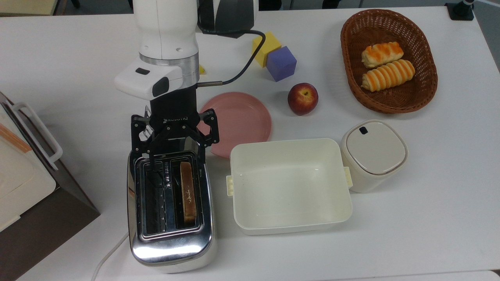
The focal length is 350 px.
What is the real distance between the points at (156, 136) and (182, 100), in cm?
8.8
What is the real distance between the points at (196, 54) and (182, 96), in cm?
6.8
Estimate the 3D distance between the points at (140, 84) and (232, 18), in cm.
17.6
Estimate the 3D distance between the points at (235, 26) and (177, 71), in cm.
12.2
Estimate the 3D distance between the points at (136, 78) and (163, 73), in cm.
3.6
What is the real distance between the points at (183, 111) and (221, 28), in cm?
14.6
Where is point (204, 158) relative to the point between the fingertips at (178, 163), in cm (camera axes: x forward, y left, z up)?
-0.5, -4.9, 1.0
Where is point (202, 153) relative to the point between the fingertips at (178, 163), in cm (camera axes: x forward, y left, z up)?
-1.0, -4.7, 1.8
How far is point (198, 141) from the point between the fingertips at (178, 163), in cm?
6.9
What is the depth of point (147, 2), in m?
0.451
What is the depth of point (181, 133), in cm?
59.8
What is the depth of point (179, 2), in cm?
45.6
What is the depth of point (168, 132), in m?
0.582
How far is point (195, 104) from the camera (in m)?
0.572
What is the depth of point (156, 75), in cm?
48.2
